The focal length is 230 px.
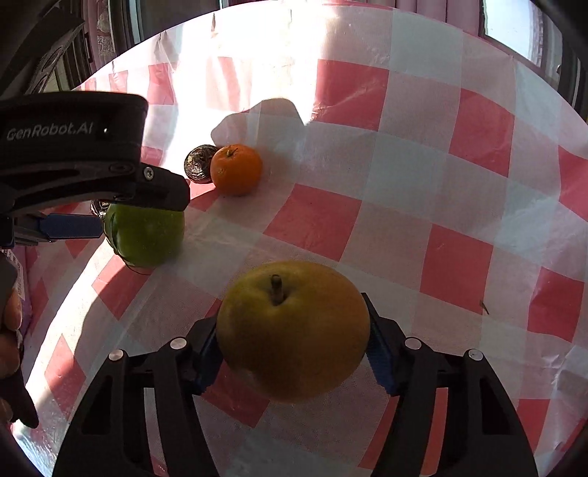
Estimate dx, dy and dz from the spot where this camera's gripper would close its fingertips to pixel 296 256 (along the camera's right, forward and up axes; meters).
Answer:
(0.000, 0.017, 0.028)

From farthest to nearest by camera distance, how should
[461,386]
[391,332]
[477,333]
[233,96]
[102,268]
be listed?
[233,96] > [102,268] > [477,333] > [391,332] > [461,386]

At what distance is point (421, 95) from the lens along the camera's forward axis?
0.12 meters

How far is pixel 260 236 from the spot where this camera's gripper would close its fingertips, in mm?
56

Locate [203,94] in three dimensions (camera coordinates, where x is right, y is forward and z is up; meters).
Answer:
(-0.090, 0.174, 0.146)

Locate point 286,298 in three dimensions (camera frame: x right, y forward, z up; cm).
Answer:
(-0.3, 7.3, -1.8)

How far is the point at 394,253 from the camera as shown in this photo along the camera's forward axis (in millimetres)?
144

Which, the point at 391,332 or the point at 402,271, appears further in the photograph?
the point at 402,271

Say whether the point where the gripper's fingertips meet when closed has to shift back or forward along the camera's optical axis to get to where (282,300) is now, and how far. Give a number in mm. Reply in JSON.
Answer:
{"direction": "back", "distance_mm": 56}

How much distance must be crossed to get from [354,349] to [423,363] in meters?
0.03

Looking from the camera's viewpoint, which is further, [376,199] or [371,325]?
[376,199]

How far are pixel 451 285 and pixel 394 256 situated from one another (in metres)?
0.05

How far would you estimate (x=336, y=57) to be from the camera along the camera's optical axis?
0.13 meters

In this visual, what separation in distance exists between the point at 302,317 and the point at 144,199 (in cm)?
8.1

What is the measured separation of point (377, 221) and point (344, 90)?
0.343 ft

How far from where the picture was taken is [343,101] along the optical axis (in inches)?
5.74

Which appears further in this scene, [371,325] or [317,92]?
[317,92]

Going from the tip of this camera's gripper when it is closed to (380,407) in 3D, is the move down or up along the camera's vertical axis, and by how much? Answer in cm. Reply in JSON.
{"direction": "down", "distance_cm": 4.8}

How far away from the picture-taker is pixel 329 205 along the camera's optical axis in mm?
170

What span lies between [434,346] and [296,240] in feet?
0.37

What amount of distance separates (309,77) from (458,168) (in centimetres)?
13.4

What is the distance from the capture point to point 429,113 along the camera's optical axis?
12.3 cm

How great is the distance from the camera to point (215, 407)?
0.09 m

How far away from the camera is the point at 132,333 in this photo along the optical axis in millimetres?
111

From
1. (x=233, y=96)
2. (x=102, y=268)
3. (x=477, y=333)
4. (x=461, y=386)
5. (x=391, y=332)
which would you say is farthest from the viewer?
(x=233, y=96)

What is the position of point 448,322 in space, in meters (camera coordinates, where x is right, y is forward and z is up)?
(0.096, 0.113, -0.050)

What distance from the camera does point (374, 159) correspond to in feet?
0.51
